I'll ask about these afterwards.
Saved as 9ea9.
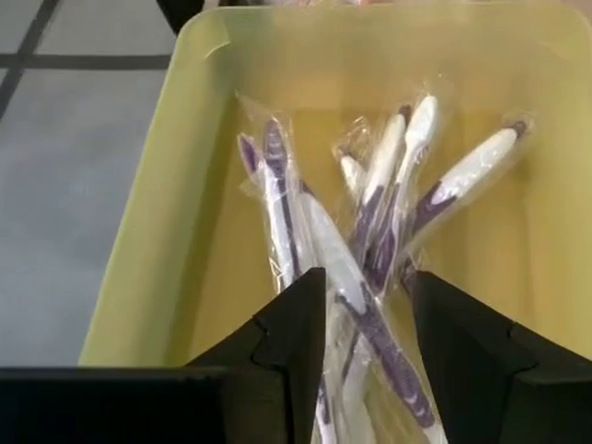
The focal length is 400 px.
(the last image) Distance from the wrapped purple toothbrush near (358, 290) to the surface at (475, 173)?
8.6 cm
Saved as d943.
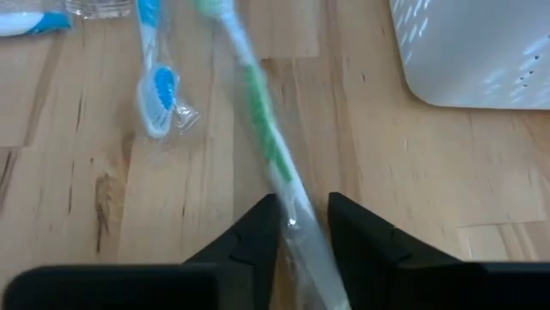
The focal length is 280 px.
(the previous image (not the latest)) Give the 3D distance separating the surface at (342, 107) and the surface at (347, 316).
12.3 cm
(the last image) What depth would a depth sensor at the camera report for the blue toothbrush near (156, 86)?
11.7 cm
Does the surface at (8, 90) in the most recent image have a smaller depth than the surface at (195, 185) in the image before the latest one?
Yes
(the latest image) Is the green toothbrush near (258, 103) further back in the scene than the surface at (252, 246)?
Yes
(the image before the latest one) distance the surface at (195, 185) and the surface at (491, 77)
16.2 cm
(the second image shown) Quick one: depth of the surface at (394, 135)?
12.4 cm
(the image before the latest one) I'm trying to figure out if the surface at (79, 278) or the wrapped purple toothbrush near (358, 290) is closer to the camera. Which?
The wrapped purple toothbrush near (358, 290)
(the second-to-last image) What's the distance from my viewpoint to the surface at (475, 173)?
19.0 cm
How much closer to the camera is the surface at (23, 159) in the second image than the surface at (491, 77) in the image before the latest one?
8.2 cm
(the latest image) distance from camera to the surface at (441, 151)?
12.2 cm
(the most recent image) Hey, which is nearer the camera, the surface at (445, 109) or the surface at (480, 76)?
The surface at (480, 76)
